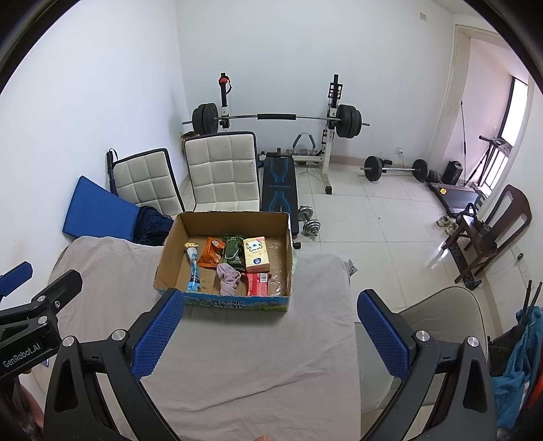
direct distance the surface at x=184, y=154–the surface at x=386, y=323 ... 222.8 cm
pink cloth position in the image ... x=229, y=277
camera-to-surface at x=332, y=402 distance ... 34.5 cm
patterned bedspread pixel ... Not found
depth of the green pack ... 57.1 cm
